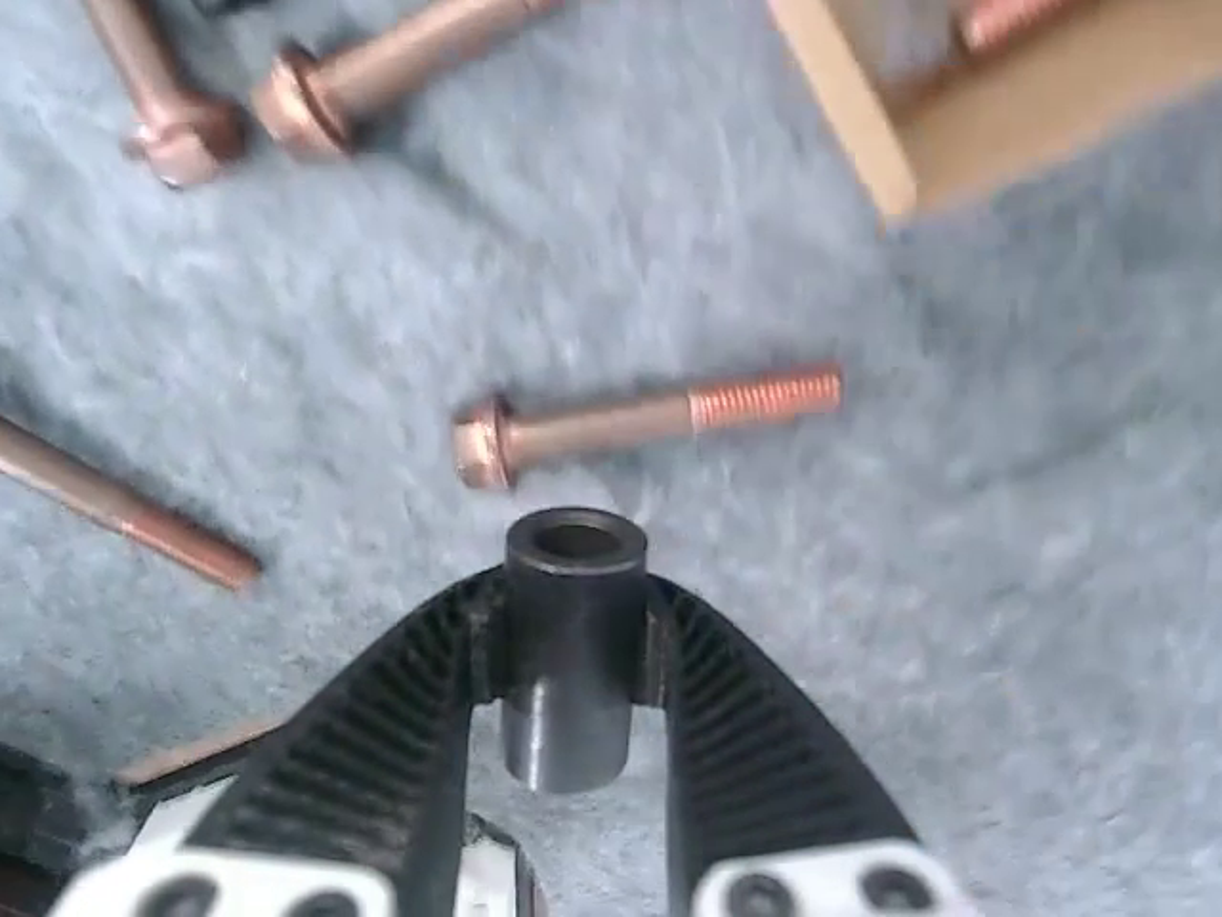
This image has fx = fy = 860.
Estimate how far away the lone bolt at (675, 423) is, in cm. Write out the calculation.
Real size ≈ 7.5 cm
Endpoints: (453, 448), (838, 405)
Size in pixels = sqrt((838 - 453)^2 + (448 - 405)^2) = 387 px
Depth = focal length * real size / size in pixels = 860 * 7.5 / 387 = 16.7 cm
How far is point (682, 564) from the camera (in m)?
0.182
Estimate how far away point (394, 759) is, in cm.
8.9
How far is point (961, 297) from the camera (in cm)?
15.6
